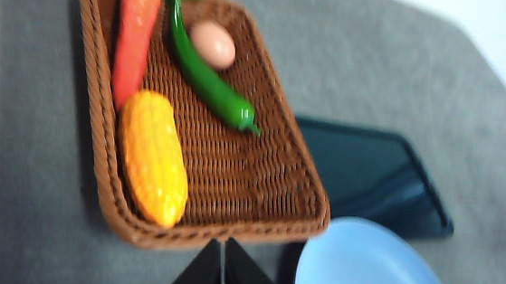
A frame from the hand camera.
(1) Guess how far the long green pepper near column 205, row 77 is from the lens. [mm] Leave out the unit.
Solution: 421
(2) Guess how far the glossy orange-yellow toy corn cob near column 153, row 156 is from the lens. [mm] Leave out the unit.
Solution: 292
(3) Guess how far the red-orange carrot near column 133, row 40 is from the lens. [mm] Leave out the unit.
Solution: 374
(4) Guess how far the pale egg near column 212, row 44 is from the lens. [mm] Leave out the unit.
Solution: 443
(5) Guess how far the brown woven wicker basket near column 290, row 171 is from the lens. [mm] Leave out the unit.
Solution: 390
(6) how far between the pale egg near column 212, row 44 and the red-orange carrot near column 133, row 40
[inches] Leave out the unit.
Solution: 3.9
